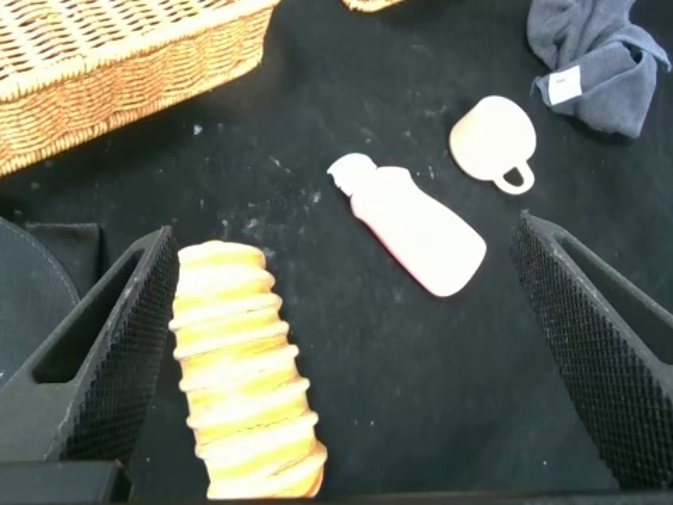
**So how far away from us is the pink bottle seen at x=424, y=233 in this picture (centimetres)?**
29.8 cm

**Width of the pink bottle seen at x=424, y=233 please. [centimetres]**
4.7 cm

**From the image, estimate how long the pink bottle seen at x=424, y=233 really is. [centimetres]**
11.4 cm

